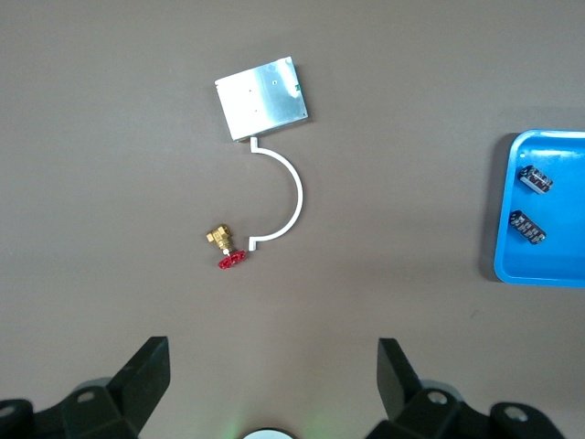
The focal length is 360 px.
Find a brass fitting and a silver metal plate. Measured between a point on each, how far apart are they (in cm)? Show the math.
Brass fitting: at (220, 235), depth ~ 62.9 cm
Silver metal plate: at (260, 98), depth ~ 57.2 cm
Offset across the image ~ 23.7 cm
Depth offset = 62.9 - 57.2 = 5.7 cm
Total distance = sqrt(offset across the image**2 + depth offset**2) = sqrt(23.7**2 + 5.7**2) = 24.4 cm
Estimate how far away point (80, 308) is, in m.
0.683
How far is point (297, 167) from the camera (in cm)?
62.6
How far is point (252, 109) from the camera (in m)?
0.576
